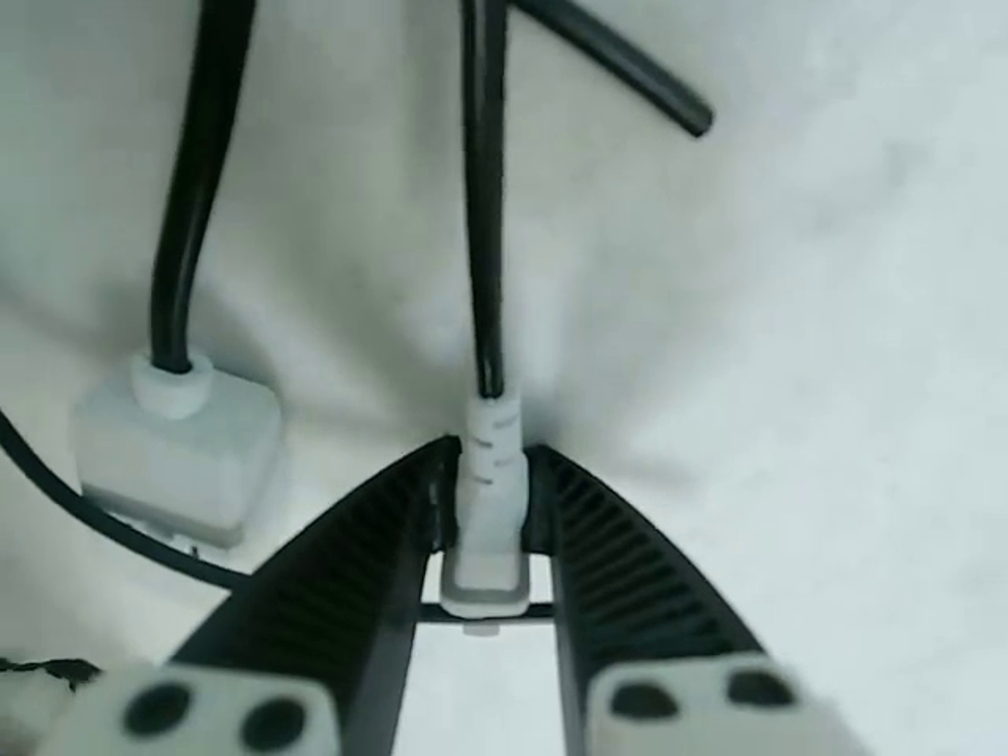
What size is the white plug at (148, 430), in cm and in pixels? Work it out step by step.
Real size ≈ 3.2 cm
Endpoints: (81, 400), (266, 483)
Apparent size = √((266 − 81)² + (483 − 400)²) = 203 px
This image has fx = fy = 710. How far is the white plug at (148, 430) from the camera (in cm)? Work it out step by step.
Distance = focal length × real size ÷ apparent size = 710 × 3.2 ÷ 203 = 11.2 cm
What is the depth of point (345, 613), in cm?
8.9
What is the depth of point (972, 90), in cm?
7.6
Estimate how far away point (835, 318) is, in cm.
9.5
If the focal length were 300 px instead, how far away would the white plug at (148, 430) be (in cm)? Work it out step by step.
Distance = focal length × real size ÷ apparent size = 300 × 3.2 ÷ 203 = 4.7 cm
